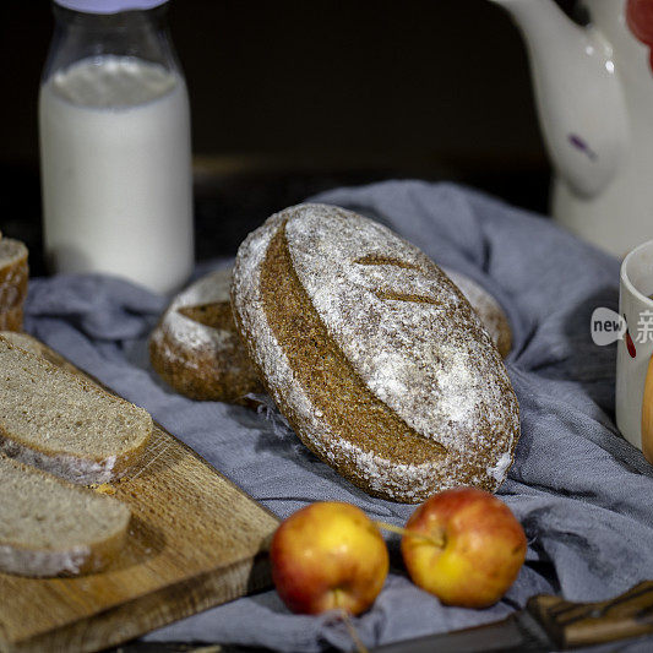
**Question:** Camera-to-red apple seen at 463,547 range? Roughly is fine.
**Answer:** Around 688 mm.

**Question:** Looking at this photo, what's the depth of the sliced bread slice seen at 16,400? Roughly is fine.
**Answer:** I'd say 769 mm.

**Question:** dist the sliced bread slice seen at 16,400 to the round rye bread loaf seen at 373,354? Roughly is fine.
**Answer:** Somewhere around 149 mm.

**Question:** Check whether the distance from the camera to the round rye bread loaf seen at 373,354 is below 1000 mm.
**Answer:** Yep.

